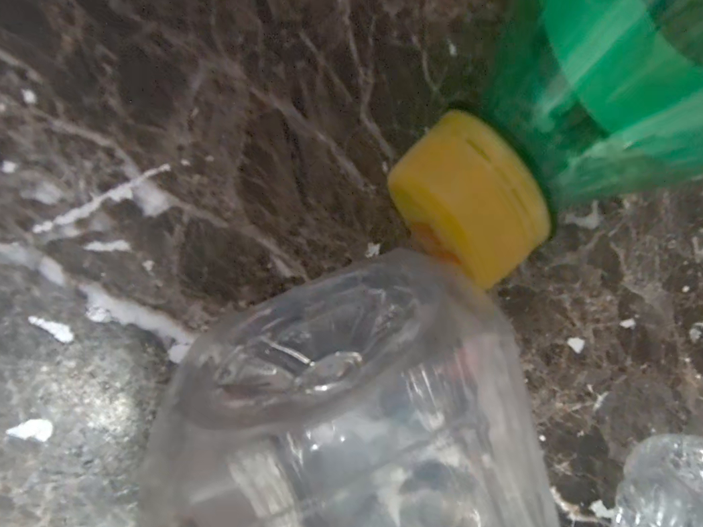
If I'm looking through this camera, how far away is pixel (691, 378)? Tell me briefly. Close to 5.6 inches.
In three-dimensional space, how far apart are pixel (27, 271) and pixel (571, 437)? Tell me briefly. About 6.0 inches, straight-line.
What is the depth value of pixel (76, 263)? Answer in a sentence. Pixel (76, 263) sits about 4.4 inches away.
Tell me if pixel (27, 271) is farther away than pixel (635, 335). No.
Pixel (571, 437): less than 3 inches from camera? No.
